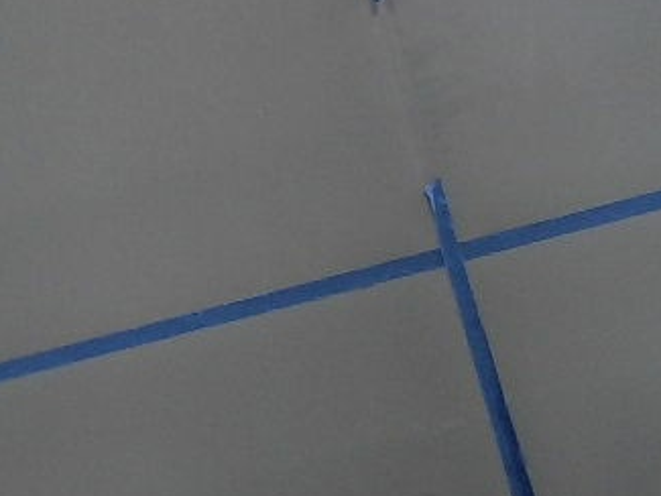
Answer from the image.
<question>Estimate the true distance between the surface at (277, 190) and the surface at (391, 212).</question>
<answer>That's roughly 2.5 inches.</answer>
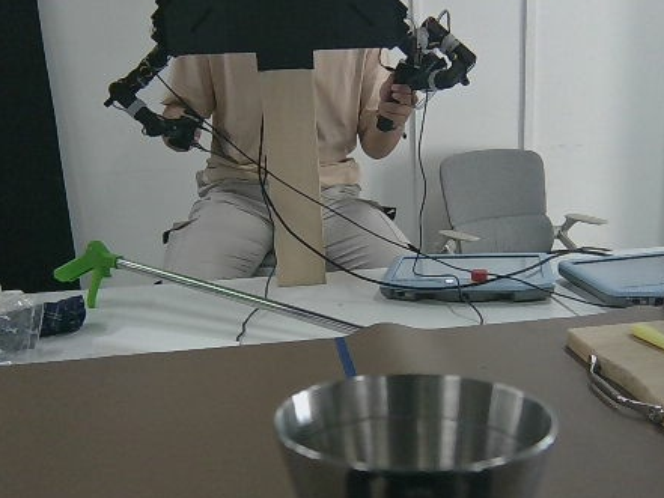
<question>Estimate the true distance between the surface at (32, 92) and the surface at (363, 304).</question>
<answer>That's roughly 64.3 inches.</answer>
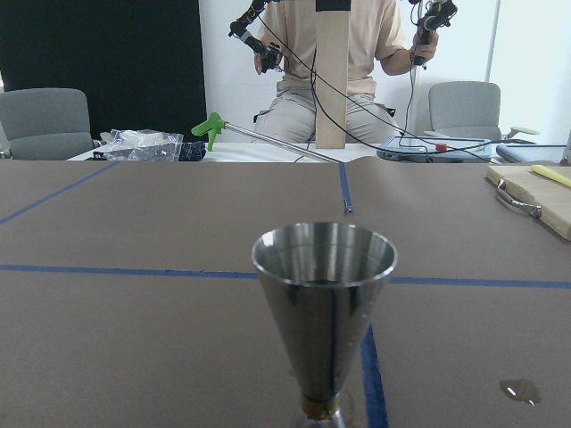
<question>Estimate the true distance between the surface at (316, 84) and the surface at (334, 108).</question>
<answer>That's roughly 3.5 inches.</answer>
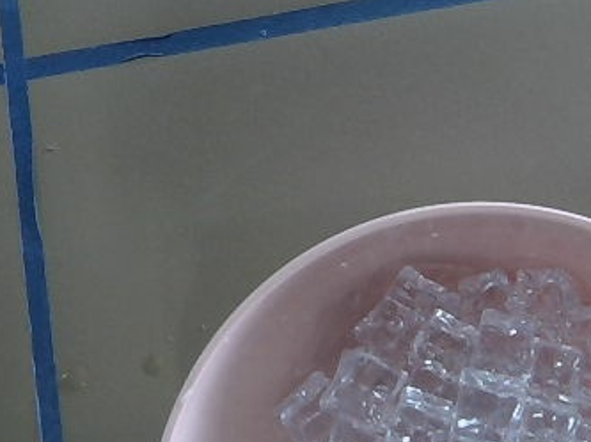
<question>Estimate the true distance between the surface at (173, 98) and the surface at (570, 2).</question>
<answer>That's roughly 6.9 inches.</answer>
